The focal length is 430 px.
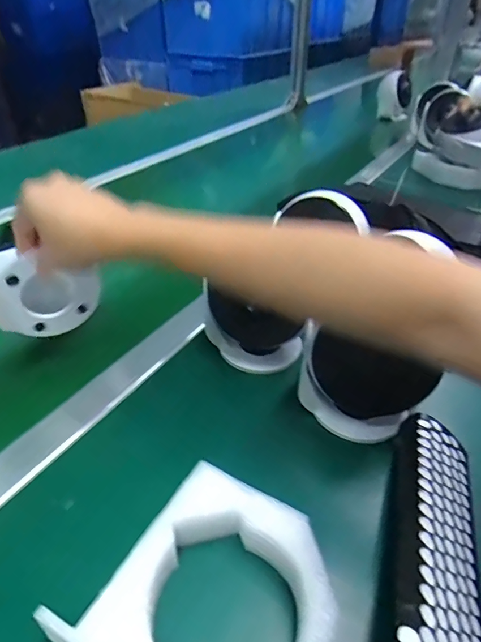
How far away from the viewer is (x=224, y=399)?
43.5 centimetres

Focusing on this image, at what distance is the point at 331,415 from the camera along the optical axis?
0.37 meters

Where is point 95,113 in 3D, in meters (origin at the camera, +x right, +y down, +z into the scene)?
(-0.524, -0.748, 1.551)

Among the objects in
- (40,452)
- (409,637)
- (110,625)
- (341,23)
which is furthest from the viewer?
(341,23)

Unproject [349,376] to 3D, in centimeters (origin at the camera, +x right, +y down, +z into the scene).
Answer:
(8.9, 4.5, 34.8)

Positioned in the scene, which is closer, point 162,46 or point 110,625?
point 110,625

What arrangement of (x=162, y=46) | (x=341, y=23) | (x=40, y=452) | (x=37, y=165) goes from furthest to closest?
(x=341, y=23)
(x=162, y=46)
(x=37, y=165)
(x=40, y=452)

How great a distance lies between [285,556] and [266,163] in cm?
133.4

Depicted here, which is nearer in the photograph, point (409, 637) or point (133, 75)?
point (409, 637)

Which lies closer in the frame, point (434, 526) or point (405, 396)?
point (434, 526)

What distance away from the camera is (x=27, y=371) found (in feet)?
1.60

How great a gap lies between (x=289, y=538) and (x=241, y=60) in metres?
1.86

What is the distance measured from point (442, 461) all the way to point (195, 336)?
0.25m

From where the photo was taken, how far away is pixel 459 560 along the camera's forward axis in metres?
0.26

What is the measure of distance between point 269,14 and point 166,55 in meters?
0.47

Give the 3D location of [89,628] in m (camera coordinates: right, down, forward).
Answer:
(-0.077, 0.157, 0.219)

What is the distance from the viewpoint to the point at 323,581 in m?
0.24

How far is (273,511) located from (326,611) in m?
0.06

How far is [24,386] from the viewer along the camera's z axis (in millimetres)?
490

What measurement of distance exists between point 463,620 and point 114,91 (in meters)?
2.15

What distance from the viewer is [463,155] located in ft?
2.65

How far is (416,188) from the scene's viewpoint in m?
0.85

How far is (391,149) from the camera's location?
136.8 centimetres
